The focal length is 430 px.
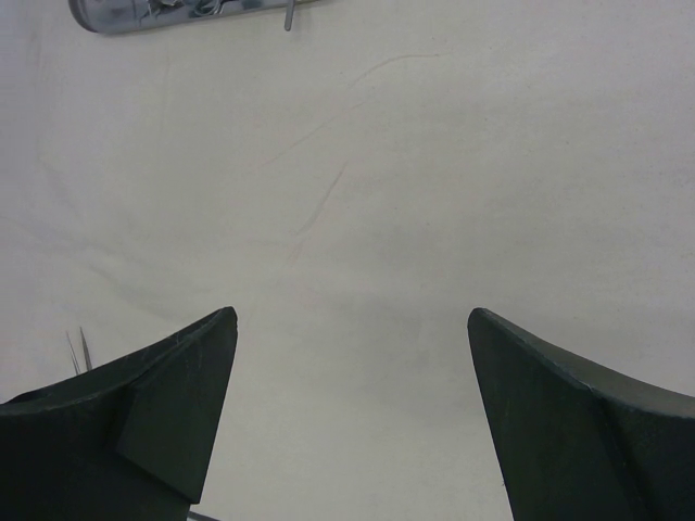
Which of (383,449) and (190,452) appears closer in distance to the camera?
(190,452)

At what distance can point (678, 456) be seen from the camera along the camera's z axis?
53 millimetres

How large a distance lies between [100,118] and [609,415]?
39.6 cm

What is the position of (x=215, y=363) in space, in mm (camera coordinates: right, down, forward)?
(-42, 28, 126)

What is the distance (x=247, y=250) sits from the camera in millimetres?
302

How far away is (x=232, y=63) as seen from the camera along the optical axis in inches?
11.34

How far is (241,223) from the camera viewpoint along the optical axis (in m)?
0.302

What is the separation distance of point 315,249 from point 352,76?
0.358 feet

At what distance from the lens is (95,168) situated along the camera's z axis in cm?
35.0

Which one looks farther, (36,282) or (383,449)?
(36,282)

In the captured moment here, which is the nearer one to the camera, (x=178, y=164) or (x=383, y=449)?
(x=383, y=449)

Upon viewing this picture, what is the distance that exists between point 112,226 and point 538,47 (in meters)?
0.334

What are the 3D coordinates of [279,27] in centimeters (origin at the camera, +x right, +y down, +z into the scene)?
(-4.9, -15.4, 27.2)

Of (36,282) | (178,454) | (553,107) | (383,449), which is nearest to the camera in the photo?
(178,454)

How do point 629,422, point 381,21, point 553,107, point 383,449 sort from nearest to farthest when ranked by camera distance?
point 629,422
point 553,107
point 381,21
point 383,449

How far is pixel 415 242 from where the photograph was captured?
0.840 feet

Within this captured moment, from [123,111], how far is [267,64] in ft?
0.444

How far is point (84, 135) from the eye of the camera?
0.350 m

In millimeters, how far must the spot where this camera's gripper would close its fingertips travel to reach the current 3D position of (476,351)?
43

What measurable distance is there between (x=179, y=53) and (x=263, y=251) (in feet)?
0.509

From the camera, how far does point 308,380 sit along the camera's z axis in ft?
0.973

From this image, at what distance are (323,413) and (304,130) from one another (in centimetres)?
19.0

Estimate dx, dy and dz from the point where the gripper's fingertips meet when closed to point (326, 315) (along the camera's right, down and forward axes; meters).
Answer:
(-0.019, 0.014, 0.136)

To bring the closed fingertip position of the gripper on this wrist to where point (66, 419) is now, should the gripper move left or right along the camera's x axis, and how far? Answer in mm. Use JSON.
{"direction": "left", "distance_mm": 41}

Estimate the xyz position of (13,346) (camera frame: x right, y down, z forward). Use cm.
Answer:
(-34.8, 8.1, 42.8)

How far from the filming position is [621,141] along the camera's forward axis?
210mm

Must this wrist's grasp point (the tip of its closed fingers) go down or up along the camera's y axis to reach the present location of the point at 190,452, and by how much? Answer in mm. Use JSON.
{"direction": "down", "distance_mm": 29}
